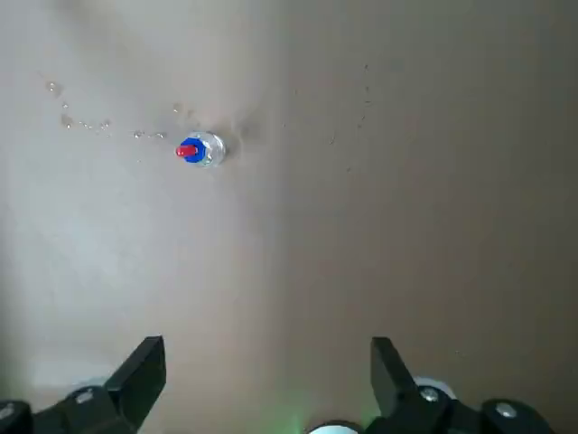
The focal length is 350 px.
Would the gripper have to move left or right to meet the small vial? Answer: left
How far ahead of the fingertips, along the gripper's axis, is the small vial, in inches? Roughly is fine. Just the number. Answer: 14
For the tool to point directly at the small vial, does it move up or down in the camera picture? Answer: up
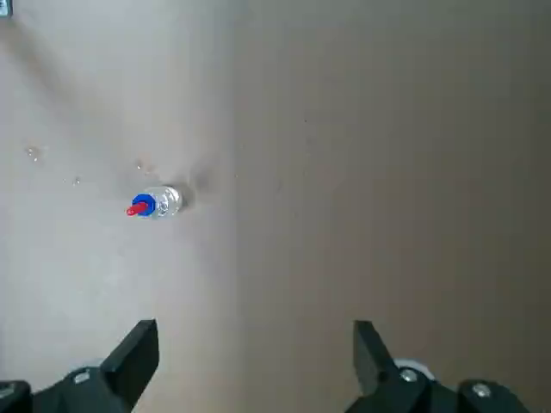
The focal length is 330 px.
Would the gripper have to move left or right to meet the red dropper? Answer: left
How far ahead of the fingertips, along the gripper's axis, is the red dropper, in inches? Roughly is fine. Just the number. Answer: 14
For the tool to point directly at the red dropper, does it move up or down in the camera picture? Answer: up
